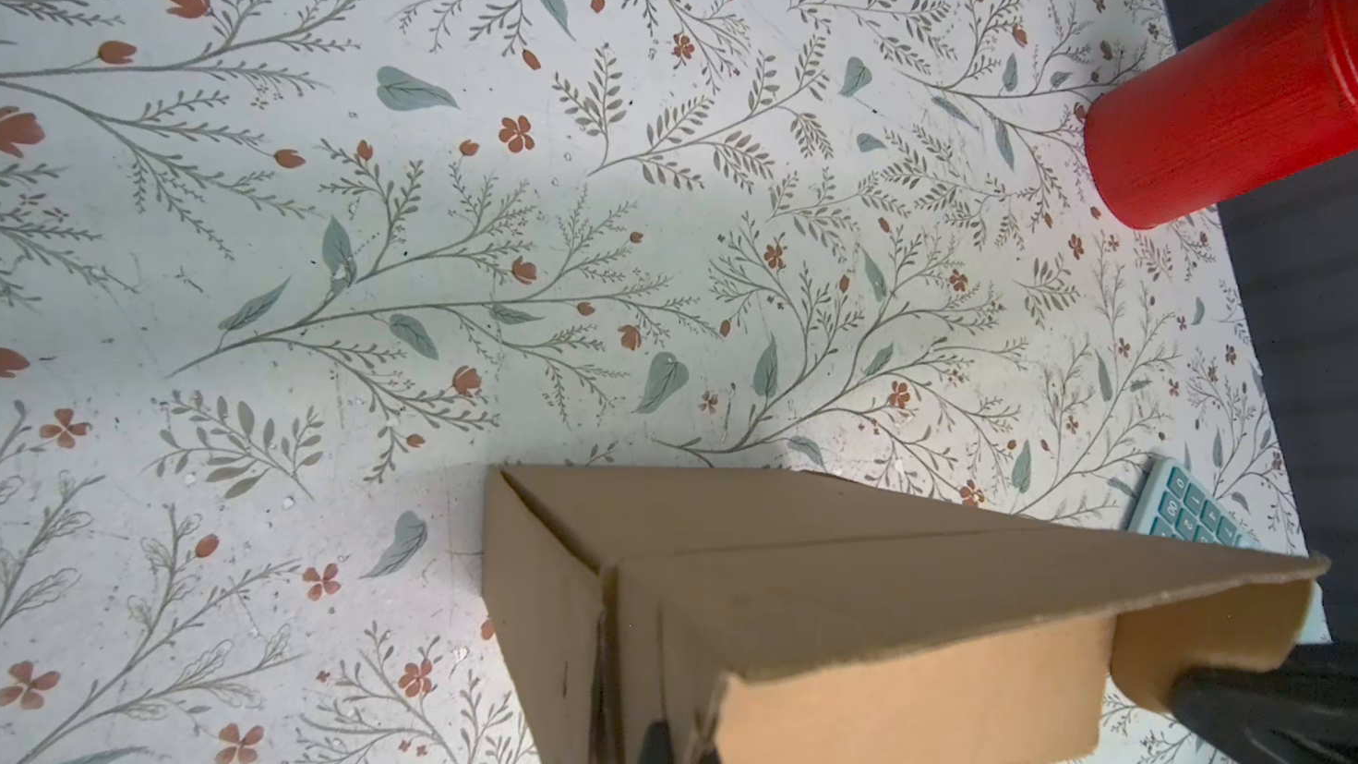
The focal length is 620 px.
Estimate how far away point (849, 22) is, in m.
0.385
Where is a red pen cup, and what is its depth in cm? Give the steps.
Pixel: (1286, 88)
Opposite edges: (1217, 32), (1289, 175)
Apparent size = sqrt((1289 - 1217)**2 + (175 - 32)**2) = 160 px
Real size ~ 9.7 cm
Depth = focal length * real size / apparent size = 620 * 9.7 / 160 = 37.6 cm
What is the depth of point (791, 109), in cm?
35.6
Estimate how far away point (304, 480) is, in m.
0.233
